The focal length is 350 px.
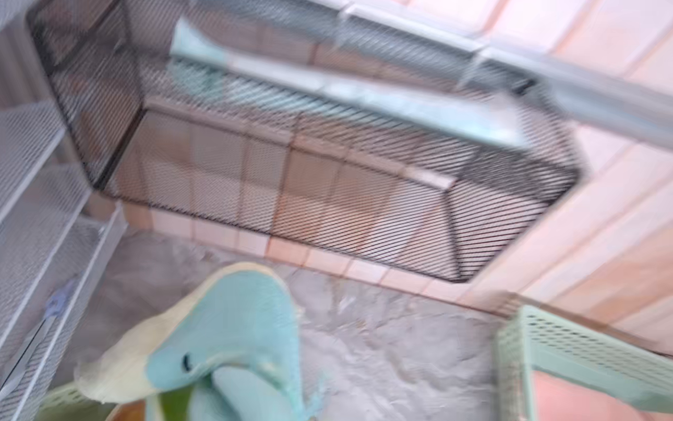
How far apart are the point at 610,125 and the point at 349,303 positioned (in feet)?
1.231

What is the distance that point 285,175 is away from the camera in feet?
1.497

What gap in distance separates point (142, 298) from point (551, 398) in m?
0.641

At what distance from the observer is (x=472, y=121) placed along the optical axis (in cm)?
26.7

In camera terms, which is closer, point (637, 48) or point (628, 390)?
point (637, 48)

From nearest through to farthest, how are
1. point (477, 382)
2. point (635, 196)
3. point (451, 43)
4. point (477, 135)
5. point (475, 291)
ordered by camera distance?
point (477, 135) < point (451, 43) < point (635, 196) < point (477, 382) < point (475, 291)

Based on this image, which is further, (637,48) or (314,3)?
(637,48)

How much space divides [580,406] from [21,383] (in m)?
0.740

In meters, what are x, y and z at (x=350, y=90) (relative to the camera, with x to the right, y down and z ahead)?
(0.007, -0.074, 0.249)

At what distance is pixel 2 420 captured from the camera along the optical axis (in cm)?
24.4

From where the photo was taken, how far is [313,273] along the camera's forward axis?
58.4cm

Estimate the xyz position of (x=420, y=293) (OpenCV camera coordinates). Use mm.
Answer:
(143, 139, 625)

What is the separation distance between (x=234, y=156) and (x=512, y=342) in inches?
19.41

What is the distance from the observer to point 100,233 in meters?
0.361

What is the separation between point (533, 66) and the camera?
341mm

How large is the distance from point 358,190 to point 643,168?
312 mm

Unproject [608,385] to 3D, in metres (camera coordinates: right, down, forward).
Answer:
(0.461, 0.284, 0.632)

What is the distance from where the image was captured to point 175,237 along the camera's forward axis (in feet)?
1.789

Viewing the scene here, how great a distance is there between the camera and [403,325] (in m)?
0.579

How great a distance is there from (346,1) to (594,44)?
0.219 m

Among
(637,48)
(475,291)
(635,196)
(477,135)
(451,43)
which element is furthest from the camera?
(475,291)

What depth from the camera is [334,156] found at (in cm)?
43.4

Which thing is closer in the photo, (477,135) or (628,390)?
(477,135)
